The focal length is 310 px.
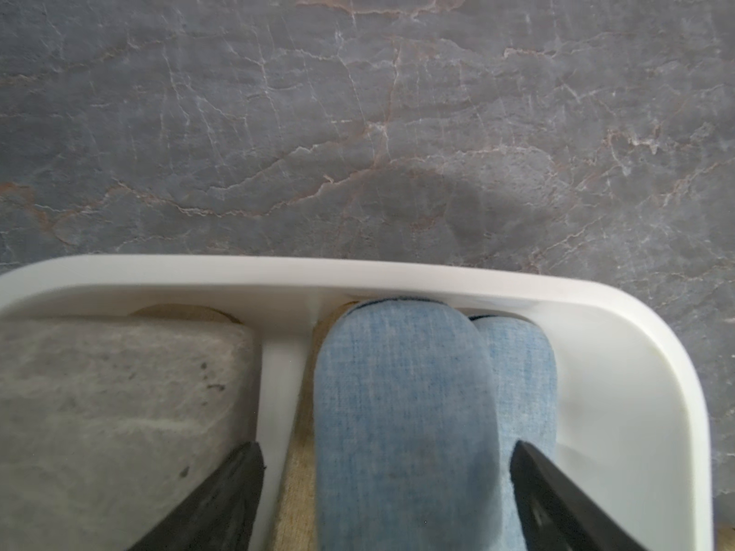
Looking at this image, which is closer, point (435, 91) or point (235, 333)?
point (235, 333)

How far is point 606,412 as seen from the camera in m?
0.126

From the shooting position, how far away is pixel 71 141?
163 millimetres

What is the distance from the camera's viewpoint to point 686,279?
0.180 metres

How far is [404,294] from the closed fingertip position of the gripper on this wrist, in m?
0.046

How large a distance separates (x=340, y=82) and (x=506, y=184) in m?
0.109

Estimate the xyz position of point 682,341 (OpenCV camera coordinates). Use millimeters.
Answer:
(197, 38, 178)

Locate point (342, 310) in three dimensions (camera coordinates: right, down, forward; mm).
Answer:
(-9, 12, 110)

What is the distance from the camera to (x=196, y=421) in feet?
0.286

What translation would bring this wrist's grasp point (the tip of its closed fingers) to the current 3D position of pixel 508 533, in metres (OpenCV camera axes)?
(0.040, 0.029, 0.004)

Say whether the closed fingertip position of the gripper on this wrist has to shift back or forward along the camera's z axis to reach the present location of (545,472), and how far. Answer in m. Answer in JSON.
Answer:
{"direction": "back", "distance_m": 0.021}

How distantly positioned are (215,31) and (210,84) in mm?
27

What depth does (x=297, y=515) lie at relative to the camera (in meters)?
0.116

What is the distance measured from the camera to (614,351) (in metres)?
0.111

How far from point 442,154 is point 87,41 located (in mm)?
189

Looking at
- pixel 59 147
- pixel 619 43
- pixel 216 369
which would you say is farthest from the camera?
pixel 619 43

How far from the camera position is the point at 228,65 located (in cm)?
17.0

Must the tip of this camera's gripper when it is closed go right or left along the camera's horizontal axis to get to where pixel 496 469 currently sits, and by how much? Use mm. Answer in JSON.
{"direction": "right", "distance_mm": 35}

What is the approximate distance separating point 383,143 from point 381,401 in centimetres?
13.3

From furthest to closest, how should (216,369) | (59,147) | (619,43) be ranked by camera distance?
(619,43) → (59,147) → (216,369)

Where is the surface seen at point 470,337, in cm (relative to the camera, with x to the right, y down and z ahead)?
(3.6, 2.0, 10.3)

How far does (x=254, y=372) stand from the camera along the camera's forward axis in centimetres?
9.8

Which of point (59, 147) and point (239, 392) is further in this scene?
point (59, 147)

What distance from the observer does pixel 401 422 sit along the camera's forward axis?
3.61 inches

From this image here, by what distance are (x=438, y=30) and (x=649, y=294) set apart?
0.197 meters

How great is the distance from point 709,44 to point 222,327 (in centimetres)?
33.1

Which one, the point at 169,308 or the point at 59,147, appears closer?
the point at 169,308
